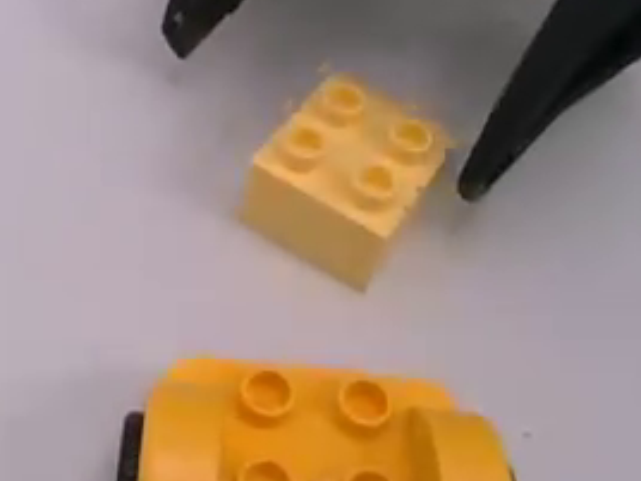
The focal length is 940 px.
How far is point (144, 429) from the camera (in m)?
0.136
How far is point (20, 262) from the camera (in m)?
0.192
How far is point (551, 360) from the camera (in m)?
0.191
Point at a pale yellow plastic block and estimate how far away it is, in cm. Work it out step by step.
Location: (338, 178)
Edges: (293, 250), (385, 99)
Apparent size = √((385 - 293)² + (250 - 99)²) = 177 px
Actual size ≈ 3.8 cm
Distance from the camera = focal length · actual size / apparent size = 940 · 3.8 / 177 = 20.2 cm
